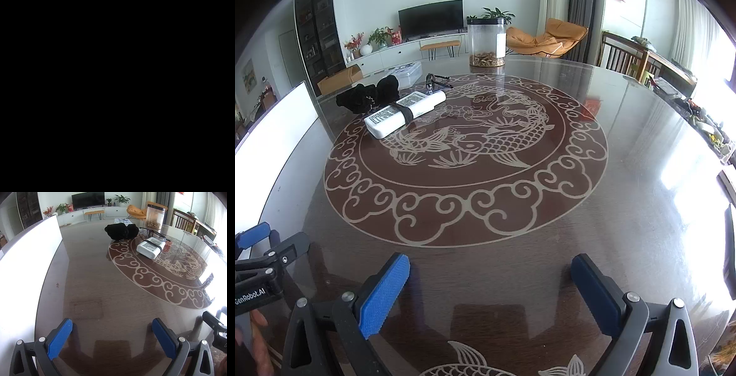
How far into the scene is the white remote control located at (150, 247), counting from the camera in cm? 19.1
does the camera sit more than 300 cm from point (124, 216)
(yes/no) no
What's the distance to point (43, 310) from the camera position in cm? 11.5
